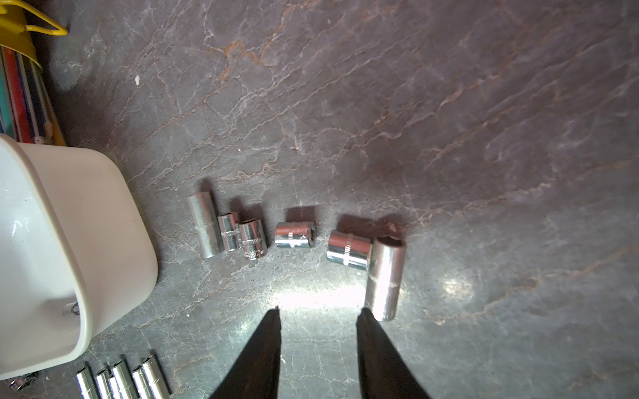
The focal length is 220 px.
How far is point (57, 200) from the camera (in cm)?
15.3
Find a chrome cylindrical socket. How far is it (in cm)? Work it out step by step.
Position in the image: (384, 269)
Edges: (368, 275), (401, 281)
Apparent span = √((401 - 368)² + (281 - 275)²) = 34 px
True span ≈ 1.9 cm
Distance from the camera = focal length · true span / apparent span = 220 · 1.9 / 34 = 12.3 cm
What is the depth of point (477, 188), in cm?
12.8
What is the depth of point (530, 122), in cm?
11.6
